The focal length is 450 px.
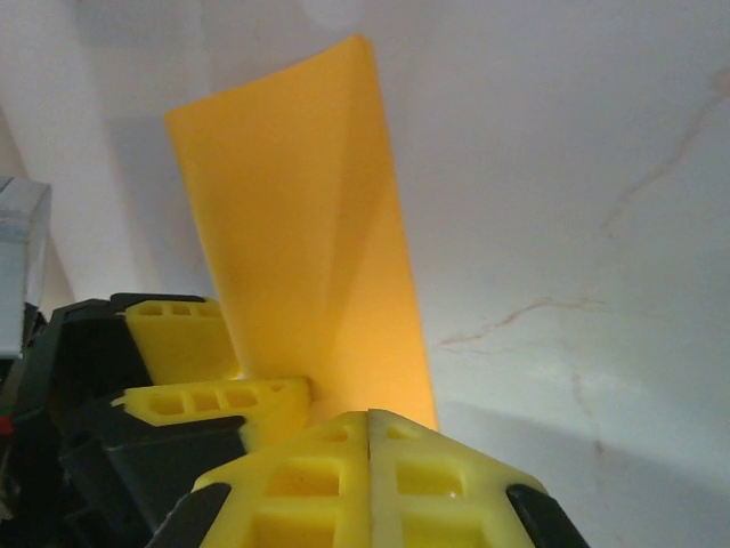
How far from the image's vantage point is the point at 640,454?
93mm

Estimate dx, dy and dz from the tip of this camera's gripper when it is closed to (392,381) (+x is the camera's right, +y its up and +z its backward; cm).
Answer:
(0.8, -0.1, -5.2)

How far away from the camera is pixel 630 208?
0.081 meters

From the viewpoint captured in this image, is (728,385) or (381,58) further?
(381,58)

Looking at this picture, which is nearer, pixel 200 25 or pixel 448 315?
pixel 448 315

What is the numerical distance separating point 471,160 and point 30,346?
168 mm

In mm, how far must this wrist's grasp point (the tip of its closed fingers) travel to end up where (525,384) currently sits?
42

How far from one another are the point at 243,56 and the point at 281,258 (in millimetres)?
71

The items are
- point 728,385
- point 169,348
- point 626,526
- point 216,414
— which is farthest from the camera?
point 169,348

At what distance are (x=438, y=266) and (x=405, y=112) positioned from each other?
1.57 inches

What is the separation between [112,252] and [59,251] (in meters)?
0.281

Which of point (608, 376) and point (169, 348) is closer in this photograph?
point (608, 376)

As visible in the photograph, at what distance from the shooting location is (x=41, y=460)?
13.1 cm

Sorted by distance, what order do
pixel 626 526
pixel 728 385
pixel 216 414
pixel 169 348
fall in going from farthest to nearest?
pixel 169 348 > pixel 216 414 > pixel 626 526 > pixel 728 385

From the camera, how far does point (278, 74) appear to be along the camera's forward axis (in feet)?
0.461

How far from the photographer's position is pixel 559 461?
0.109 meters

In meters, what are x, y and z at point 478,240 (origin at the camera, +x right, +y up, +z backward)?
(0.028, 0.008, -0.107)

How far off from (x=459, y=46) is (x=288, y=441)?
8.6 cm

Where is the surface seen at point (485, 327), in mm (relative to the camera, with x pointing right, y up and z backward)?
(31, -13, -113)

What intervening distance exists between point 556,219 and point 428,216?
0.109ft

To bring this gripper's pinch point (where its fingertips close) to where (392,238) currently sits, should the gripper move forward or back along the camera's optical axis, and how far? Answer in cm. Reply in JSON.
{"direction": "forward", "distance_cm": 3.3}

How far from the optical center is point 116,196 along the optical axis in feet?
1.033

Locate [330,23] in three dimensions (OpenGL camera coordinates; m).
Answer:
(-0.009, 0.067, -0.120)

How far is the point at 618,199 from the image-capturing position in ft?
0.267

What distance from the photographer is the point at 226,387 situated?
0.498 feet

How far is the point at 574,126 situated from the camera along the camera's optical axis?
8.3 centimetres

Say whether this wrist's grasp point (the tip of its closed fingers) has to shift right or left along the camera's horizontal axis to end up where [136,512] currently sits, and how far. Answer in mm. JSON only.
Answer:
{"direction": "left", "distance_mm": 67}
